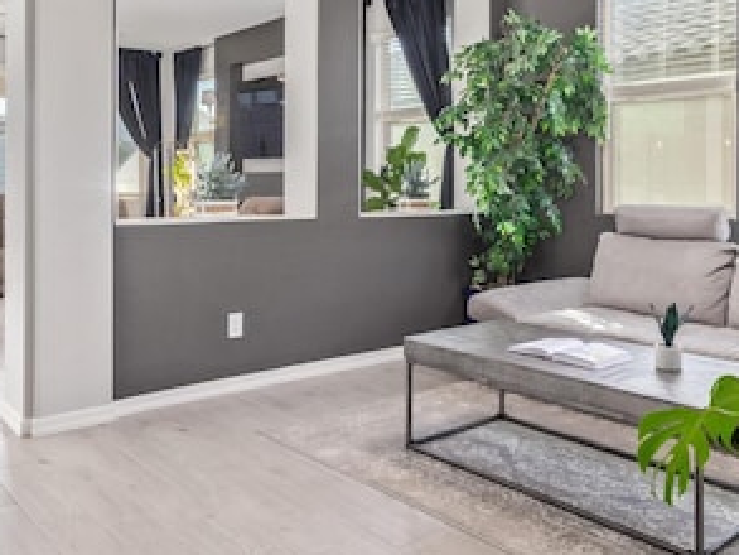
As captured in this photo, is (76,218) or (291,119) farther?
(291,119)

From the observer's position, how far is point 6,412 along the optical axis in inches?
145

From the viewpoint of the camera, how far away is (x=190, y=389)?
13.2ft

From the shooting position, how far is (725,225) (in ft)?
13.2

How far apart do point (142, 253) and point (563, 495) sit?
2.23 metres

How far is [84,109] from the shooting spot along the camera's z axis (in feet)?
11.2

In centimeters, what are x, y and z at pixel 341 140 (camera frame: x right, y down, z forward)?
(-16, -82, 446)

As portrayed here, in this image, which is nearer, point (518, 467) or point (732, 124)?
point (518, 467)

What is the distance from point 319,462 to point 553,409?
4.21 feet

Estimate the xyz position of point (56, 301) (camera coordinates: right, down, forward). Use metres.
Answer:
(-1.40, 0.09, 3.49)

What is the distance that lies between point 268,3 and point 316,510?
5207mm

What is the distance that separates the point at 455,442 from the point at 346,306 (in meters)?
1.50

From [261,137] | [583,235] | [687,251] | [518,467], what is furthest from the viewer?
[261,137]

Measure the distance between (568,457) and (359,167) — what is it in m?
2.16

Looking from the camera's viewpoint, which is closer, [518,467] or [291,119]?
[518,467]

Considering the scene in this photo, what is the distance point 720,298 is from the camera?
12.6 ft

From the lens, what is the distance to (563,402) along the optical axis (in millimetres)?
2604

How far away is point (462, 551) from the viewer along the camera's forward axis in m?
2.44

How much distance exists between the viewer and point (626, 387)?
2.47m

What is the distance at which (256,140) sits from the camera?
24.5ft

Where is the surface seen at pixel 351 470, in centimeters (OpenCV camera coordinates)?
(-7, 72, 306)

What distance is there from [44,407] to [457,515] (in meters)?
1.94

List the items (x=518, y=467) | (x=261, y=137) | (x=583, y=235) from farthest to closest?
1. (x=261, y=137)
2. (x=583, y=235)
3. (x=518, y=467)
